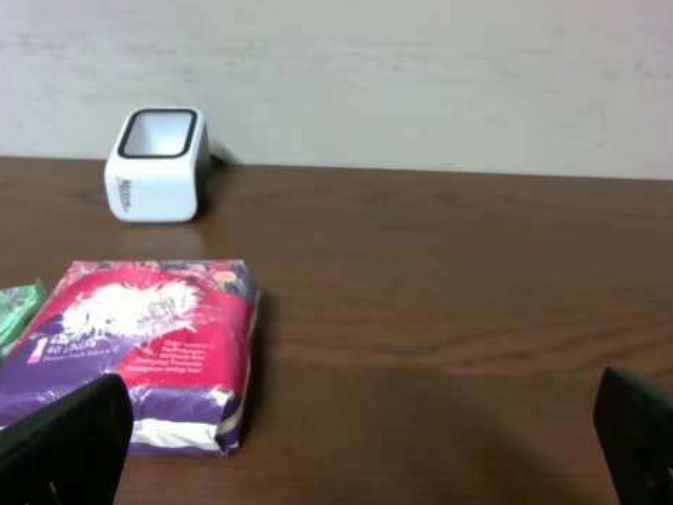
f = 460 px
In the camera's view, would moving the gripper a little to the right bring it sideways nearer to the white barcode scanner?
no
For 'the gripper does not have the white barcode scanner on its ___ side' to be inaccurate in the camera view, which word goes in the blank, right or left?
left
